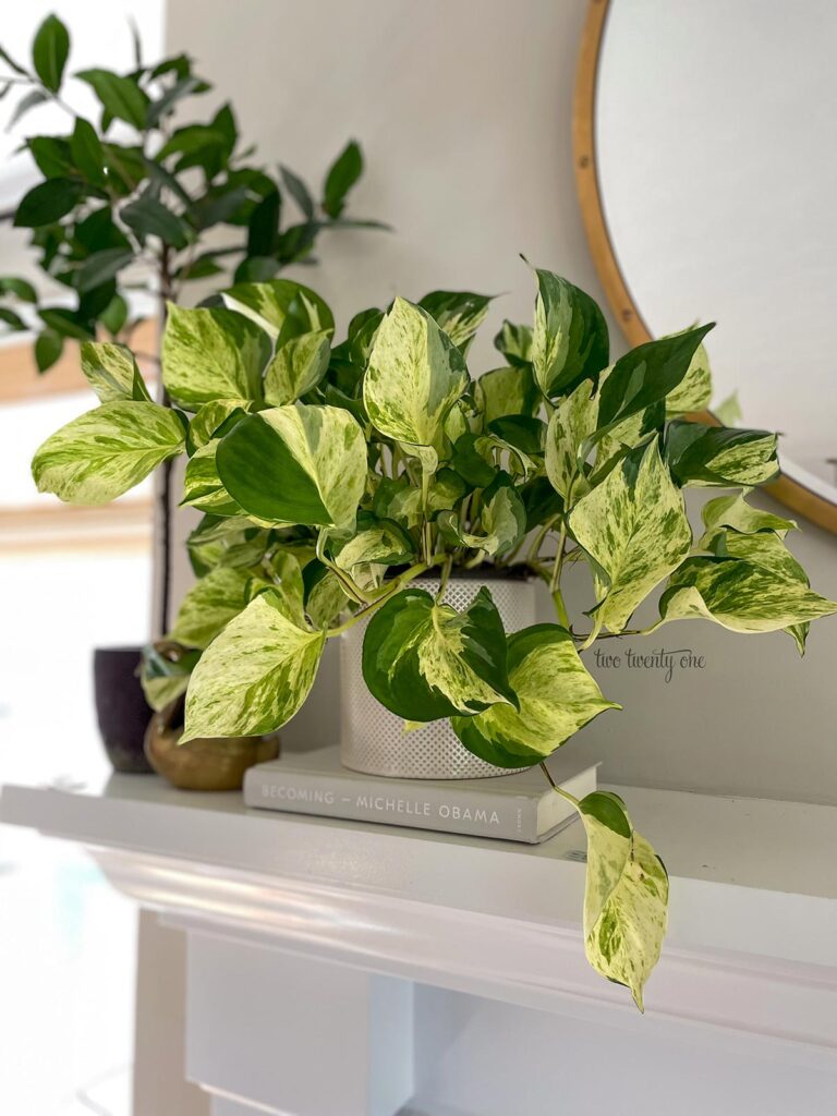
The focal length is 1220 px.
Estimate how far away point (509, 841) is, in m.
0.866
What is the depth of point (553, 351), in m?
0.822
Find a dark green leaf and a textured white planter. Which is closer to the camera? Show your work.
Dark green leaf: pixel (646, 376), depth ≈ 80.3 cm
Textured white planter: pixel (387, 730), depth ≈ 93.3 cm
Comparison: 80.3 < 93.3
Closer: dark green leaf
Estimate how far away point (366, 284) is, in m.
1.324
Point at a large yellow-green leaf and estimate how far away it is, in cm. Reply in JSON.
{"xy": [620, 894], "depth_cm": 74.2}
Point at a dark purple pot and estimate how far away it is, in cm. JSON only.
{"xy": [122, 706], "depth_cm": 120.4}
